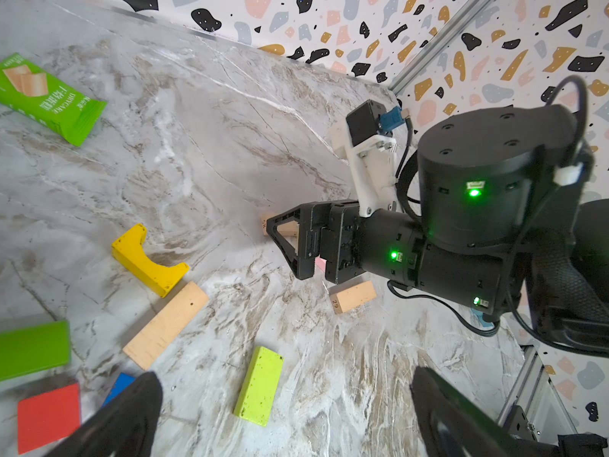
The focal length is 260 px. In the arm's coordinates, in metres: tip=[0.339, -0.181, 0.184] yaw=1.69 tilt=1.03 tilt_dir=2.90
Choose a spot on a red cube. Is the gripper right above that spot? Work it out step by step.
Red cube: pixel (47, 415)
Going straight down, the gripper lands at: (185, 384)
Offset right in the image: about -0.089 m
Offset up in the image: about -0.014 m
Image right, in the arm's axes = (cos(yaw), sin(yaw)) = (cos(1.69), sin(1.69)) = (-0.119, 0.993)
Image up, in the arm's axes = (-sin(yaw), cos(yaw)) = (-0.993, -0.119)
Move = offset right * image right + offset up * image up = -0.089 * (-0.119, 0.993) + (-0.014) * (-0.993, -0.119) = (0.024, -0.087) m
New position = tip + move = (0.339, -0.181) + (0.024, -0.087) = (0.363, -0.268) m
Distance to move = sqrt(0.024^2 + (-0.087)^2) = 0.090 m
Lined up (within 0.02 m)? 0.090 >= 0.02, so no
